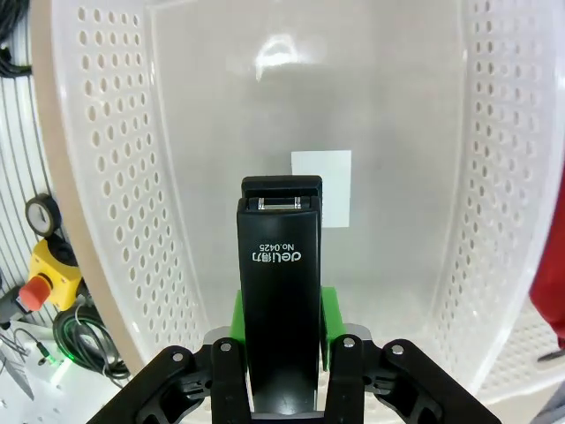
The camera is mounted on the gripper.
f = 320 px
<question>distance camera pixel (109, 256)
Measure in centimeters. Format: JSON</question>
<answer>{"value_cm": 13.9}</answer>
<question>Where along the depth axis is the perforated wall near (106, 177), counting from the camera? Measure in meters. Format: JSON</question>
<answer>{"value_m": 0.136}</answer>
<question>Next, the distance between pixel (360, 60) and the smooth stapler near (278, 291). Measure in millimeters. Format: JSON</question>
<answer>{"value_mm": 132}</answer>
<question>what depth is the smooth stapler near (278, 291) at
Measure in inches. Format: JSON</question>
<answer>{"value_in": 4.0}</answer>
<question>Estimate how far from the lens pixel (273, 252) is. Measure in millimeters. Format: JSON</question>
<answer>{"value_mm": 99}</answer>
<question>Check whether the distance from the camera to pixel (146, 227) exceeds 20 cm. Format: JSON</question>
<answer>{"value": false}</answer>
